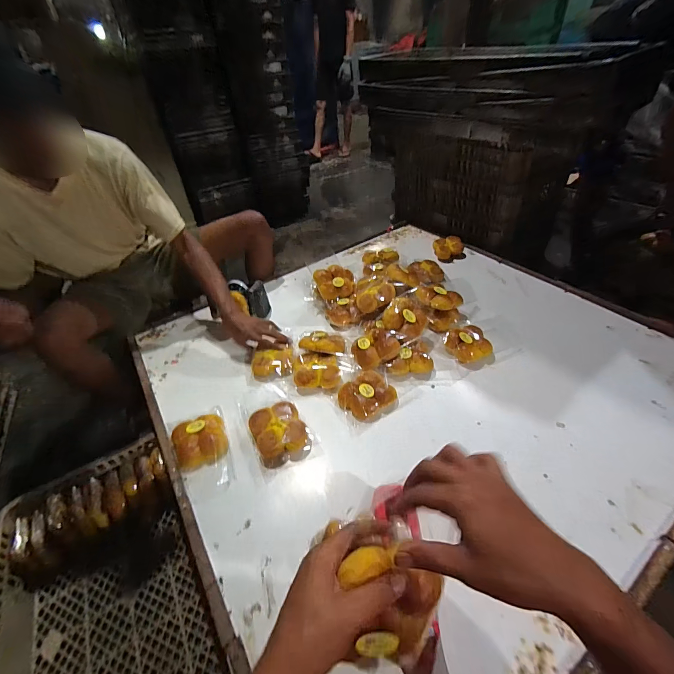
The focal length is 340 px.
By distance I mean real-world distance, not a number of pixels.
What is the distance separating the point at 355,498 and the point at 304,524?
0.333 ft

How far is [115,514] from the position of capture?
85.6 centimetres

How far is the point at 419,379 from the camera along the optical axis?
33.46 inches

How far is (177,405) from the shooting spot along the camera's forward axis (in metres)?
0.844

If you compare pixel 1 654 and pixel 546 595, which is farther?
pixel 1 654

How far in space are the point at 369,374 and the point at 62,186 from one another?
90.2cm

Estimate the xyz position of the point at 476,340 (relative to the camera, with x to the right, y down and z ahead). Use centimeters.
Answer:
(36.1, 1.0, 88.9)

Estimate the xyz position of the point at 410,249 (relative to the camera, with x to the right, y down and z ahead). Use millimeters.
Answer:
(291, -347, 1366)

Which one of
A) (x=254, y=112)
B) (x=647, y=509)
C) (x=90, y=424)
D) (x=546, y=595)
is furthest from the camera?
(x=254, y=112)

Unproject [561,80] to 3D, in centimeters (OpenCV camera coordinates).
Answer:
(57.3, -65.5, 87.8)

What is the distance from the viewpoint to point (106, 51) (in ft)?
4.839

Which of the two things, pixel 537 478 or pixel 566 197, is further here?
pixel 566 197

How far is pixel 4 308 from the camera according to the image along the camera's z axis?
2.581 feet

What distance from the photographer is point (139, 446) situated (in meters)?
0.933

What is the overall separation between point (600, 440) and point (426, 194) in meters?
1.086

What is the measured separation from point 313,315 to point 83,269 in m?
0.703

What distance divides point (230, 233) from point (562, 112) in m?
1.022

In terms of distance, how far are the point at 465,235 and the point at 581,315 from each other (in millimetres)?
531

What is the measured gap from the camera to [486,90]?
3.297 feet

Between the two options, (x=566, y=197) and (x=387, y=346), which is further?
(x=566, y=197)

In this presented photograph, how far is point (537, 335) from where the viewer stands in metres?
0.942

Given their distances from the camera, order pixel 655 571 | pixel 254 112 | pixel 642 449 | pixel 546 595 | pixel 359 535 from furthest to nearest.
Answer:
pixel 254 112 → pixel 642 449 → pixel 655 571 → pixel 359 535 → pixel 546 595

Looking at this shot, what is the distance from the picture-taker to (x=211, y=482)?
2.208 ft
